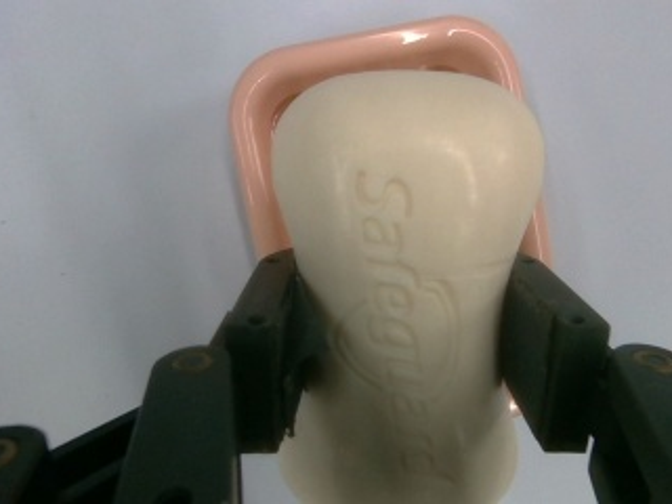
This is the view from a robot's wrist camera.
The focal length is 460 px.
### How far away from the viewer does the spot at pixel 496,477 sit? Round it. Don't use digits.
four inches

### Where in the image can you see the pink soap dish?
257,135

